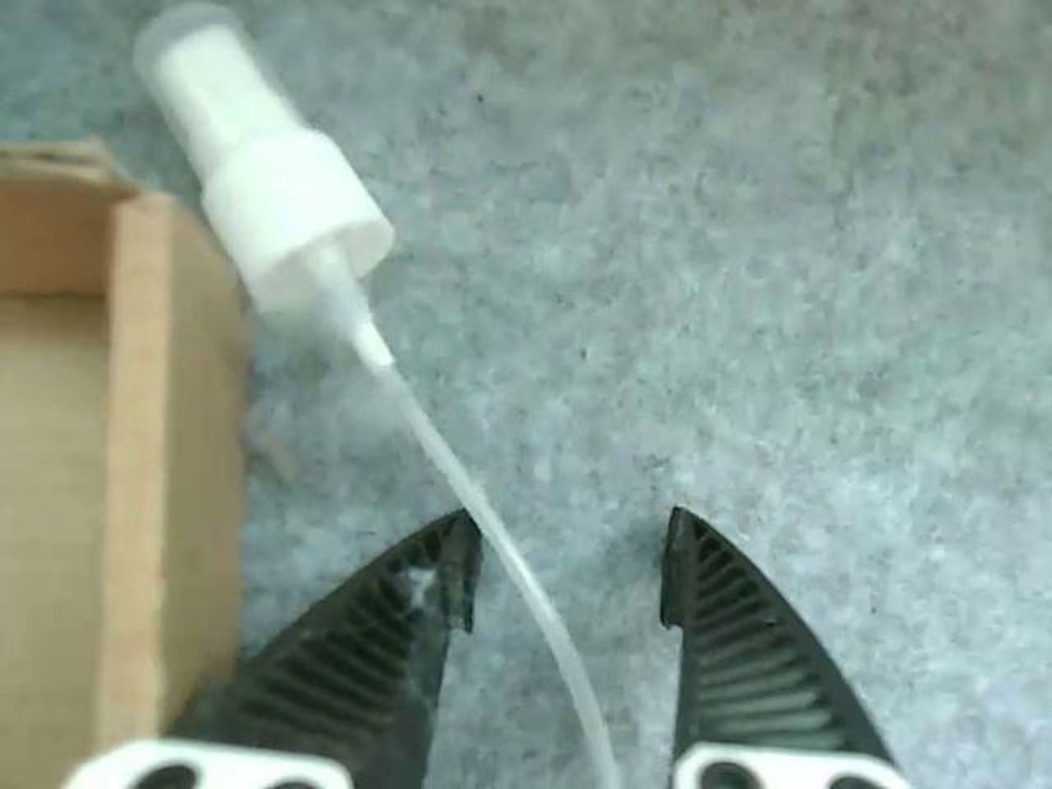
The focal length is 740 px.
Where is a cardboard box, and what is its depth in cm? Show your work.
Position in the image: (140, 492)
Endpoints: (124, 178), (124, 740)
Size in pixels = 740 - 178 = 562 px
Real size ≈ 5.9 cm
Depth = focal length * real size / size in pixels = 740 * 5.9 / 562 = 7.8 cm
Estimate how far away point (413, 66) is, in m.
0.132
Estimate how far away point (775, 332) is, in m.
0.136
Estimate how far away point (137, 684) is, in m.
0.075
